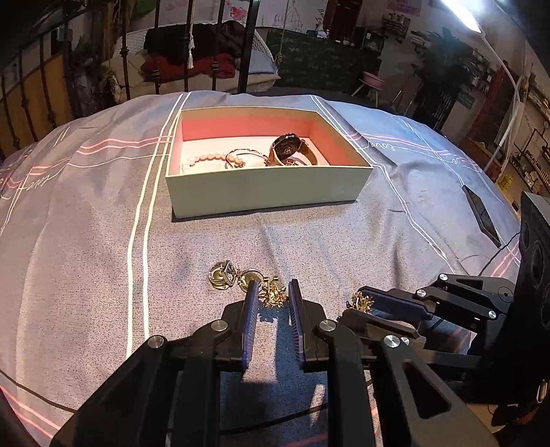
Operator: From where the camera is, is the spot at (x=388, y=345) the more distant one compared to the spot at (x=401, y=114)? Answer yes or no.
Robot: No
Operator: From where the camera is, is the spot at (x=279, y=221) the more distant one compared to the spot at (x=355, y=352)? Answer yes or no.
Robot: Yes
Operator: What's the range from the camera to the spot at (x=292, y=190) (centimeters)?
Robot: 19.1 cm
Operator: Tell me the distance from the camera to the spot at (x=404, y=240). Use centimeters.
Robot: 19.1 cm
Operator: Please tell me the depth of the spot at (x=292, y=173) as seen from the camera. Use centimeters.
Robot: 17.3 cm
